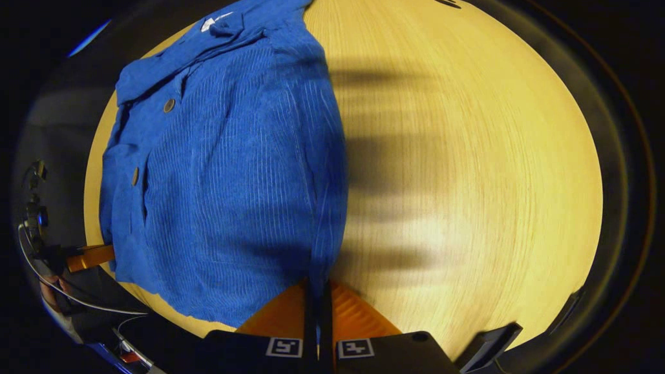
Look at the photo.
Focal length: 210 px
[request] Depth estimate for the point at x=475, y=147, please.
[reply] 5.0 in
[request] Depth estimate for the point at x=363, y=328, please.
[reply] 2.9 in
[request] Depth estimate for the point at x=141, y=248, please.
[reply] 5.6 in
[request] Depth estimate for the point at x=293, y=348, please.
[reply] 2.1 in
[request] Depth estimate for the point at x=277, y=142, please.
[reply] 5.3 in
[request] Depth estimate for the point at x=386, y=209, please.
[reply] 5.3 in
